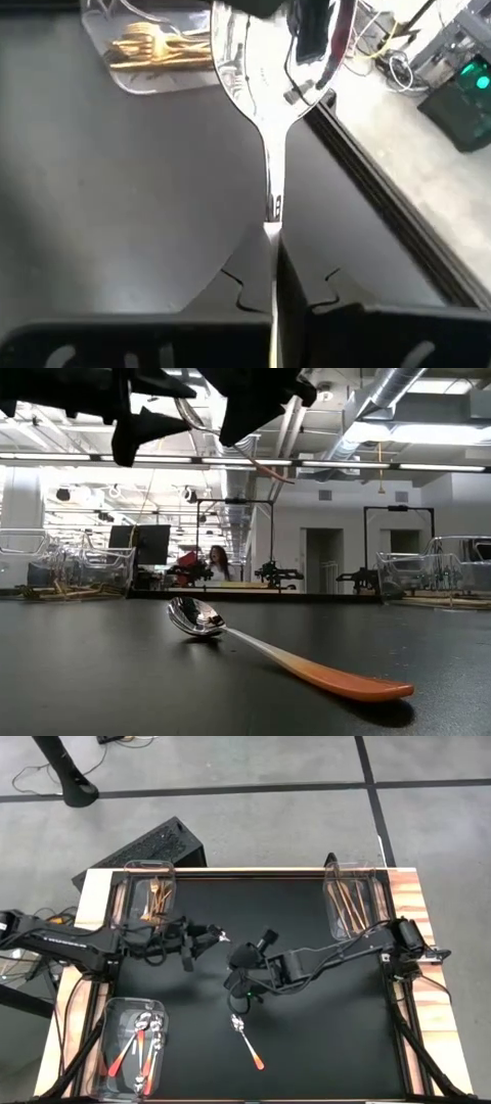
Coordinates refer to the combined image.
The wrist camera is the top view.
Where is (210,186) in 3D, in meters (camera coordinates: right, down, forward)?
(-0.038, 0.002, 0.373)

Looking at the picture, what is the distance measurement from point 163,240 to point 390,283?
25.7 cm

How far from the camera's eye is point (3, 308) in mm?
237

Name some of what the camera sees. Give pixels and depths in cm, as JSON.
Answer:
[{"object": "spoon", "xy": [260, 66], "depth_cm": 10.6}]

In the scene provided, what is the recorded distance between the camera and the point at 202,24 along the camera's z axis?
20.94 inches

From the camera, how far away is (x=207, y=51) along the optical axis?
47.9 centimetres

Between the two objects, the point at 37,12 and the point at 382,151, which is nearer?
the point at 37,12

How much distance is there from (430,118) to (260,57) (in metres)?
3.022

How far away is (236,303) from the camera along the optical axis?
2.38 inches

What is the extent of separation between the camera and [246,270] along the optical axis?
0.074m

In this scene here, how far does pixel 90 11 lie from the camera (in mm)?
446

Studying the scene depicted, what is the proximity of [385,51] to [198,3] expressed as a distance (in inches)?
114.32

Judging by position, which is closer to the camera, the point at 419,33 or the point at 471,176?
the point at 471,176

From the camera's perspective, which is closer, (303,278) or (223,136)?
(303,278)

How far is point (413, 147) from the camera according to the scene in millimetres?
2368

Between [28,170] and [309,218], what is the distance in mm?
288

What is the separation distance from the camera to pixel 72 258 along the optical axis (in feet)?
0.902

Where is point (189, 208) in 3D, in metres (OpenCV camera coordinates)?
(-0.056, 0.025, 0.347)
